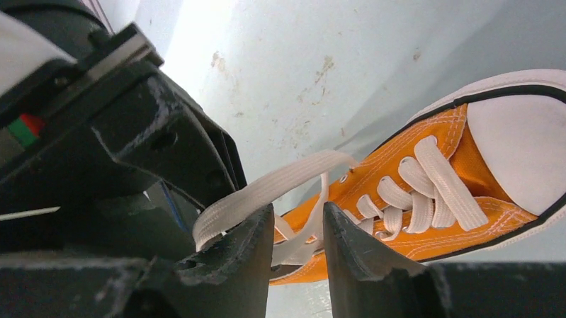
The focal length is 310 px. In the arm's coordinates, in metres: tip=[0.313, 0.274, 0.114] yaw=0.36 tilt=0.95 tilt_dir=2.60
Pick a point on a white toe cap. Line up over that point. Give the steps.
White toe cap: at (528, 129)
Going straight down, the gripper lands at: (359, 184)
Gap right in the image: about 0.083 m
Gap up in the image: about 0.037 m
Image right, in the arm's axes = (cos(yaw), sin(yaw)) = (cos(0.36), sin(0.36)) = (0.936, 0.352)
Image up, in the arm's axes = (-sin(yaw), cos(yaw)) = (-0.352, 0.936)
Move = gap right * image right + gap up * image up = 0.083 * (0.936, 0.352) + 0.037 * (-0.352, 0.936) = (0.065, 0.064) m
Target = tip + move = (0.313, 0.274) + (0.065, 0.064) = (0.378, 0.338) m
Length of the move = sqrt(0.065^2 + 0.064^2) = 0.091 m
Lined up before moving (within 0.02 m)? 0.091 >= 0.02, so no
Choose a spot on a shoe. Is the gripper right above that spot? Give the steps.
Shoe: at (479, 173)
Going straight down, the gripper lands at: (359, 184)
Gap right in the image: about 0.066 m
Gap up in the image: about 0.015 m
Image right, in the arm's axes = (cos(yaw), sin(yaw)) = (cos(0.36), sin(0.36)) = (0.936, 0.352)
Image up, in the arm's axes = (-sin(yaw), cos(yaw)) = (-0.352, 0.936)
Move = gap right * image right + gap up * image up = 0.066 * (0.936, 0.352) + 0.015 * (-0.352, 0.936) = (0.056, 0.037) m
Target = tip + move = (0.313, 0.274) + (0.056, 0.037) = (0.369, 0.311) m
Length of the move = sqrt(0.056^2 + 0.037^2) = 0.067 m
Lined up (within 0.02 m)? 0.067 >= 0.02, so no
